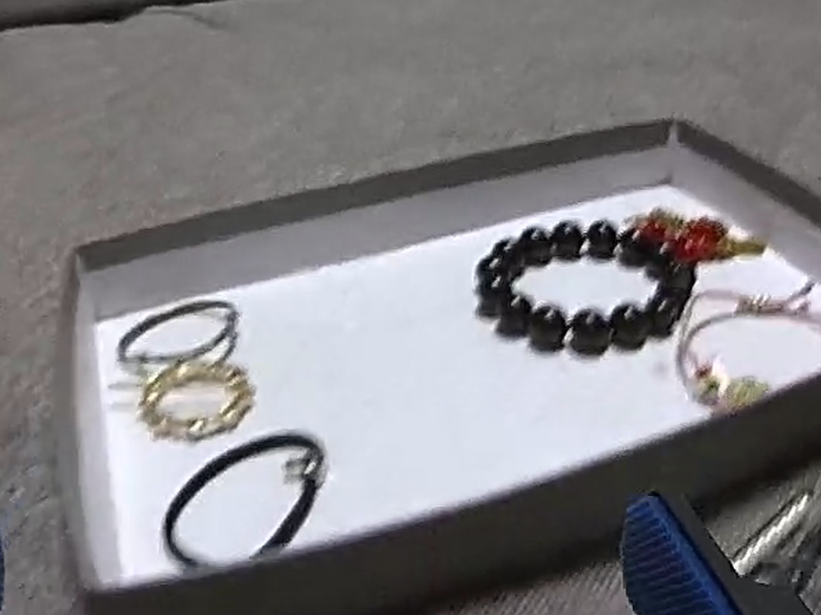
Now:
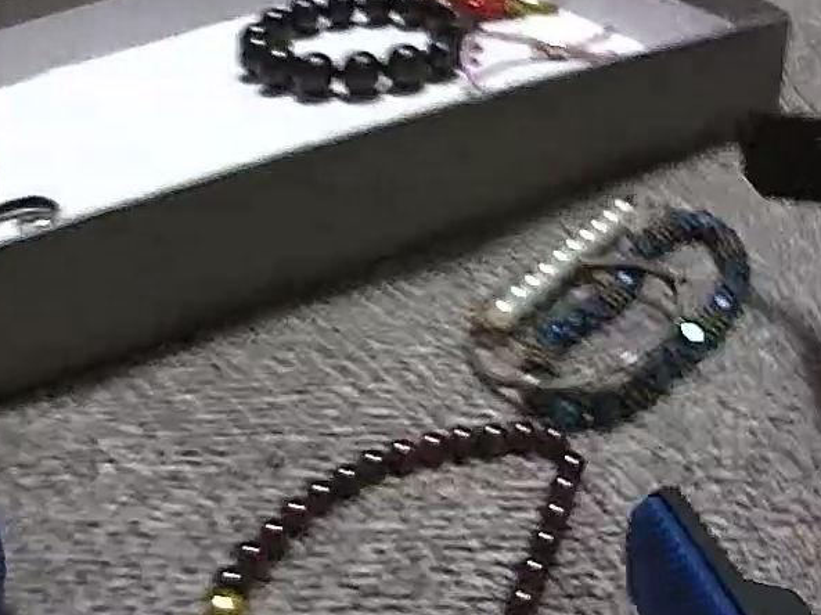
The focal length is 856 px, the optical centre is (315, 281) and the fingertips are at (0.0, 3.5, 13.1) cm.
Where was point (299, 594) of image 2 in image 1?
out of view
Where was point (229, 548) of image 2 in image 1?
out of view
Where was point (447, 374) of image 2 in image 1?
out of view
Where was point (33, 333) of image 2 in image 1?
[323, 607]
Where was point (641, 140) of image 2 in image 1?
out of view
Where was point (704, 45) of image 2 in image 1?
out of view
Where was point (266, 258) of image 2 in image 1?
[515, 555]
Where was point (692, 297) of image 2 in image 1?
out of view
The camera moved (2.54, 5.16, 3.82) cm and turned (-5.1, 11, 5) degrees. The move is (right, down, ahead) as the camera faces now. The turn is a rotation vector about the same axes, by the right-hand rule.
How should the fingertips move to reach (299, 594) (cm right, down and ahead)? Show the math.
Match in image 1: out of view, so can't triangulate
Estimated depth ≈ 12.5 cm
Right of the camera ≈ -0.2 cm
Down from the camera ≈ 4.8 cm
From the fingertips = (right, down, depth) - fingertips = (-0.2, 4.8, 12.5) - (0.0, 3.5, 13.1) = (-0.2, 1.3, -0.6) cm
Would closing now pinch that exact spot? maybe
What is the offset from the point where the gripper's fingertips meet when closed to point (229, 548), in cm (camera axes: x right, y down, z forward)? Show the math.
Match in image 1: out of view, so can't triangulate
Estimated depth ≈ 13.2 cm
Right of the camera ≈ -1.4 cm
Down from the camera ≈ 4.3 cm
From the fingertips = (right, down, depth) - fingertips = (-1.4, 4.3, 13.2) - (0.0, 3.5, 13.1) = (-1.4, 0.8, 0.1) cm
Would closing now pinch that exact spot? yes
